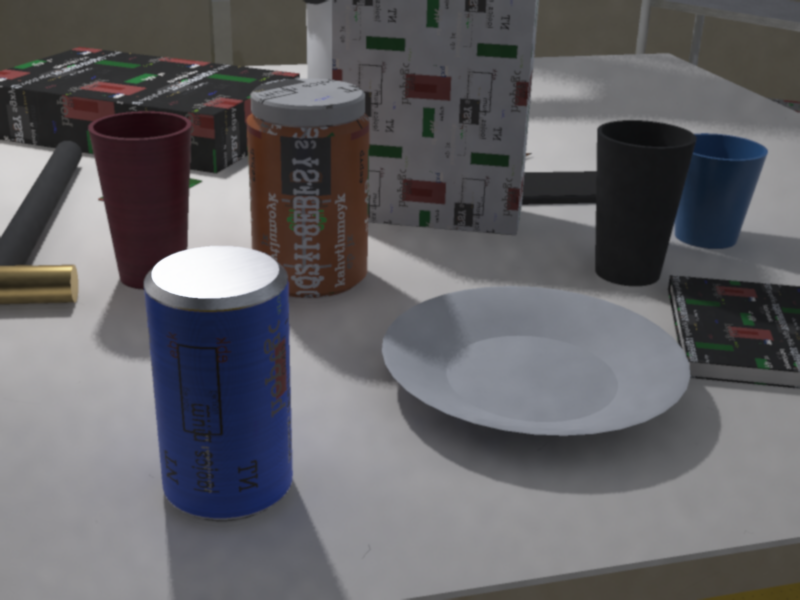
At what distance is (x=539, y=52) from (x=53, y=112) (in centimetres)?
294.3

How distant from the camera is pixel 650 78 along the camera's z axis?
135.9 centimetres

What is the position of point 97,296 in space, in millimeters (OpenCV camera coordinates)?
(-215, -2, 720)

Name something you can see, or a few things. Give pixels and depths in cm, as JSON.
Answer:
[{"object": "box", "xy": [131, 84], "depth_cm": 103.1}]

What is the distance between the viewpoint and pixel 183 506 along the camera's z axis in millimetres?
495

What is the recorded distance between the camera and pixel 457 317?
675 mm

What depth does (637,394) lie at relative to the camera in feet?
1.966

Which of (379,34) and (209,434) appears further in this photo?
(379,34)

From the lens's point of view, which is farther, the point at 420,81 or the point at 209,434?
the point at 420,81

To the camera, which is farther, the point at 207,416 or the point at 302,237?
the point at 302,237

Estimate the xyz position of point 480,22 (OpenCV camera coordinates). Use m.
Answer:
(0.061, -0.212, 0.774)

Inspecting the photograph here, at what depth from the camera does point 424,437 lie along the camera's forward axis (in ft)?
1.868

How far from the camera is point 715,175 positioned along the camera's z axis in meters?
0.793

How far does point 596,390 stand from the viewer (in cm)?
61.3

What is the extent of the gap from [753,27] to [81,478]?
362.6 centimetres

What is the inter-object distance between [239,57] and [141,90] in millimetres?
2845

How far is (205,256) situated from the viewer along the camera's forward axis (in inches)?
19.10

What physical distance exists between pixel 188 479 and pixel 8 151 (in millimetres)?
640
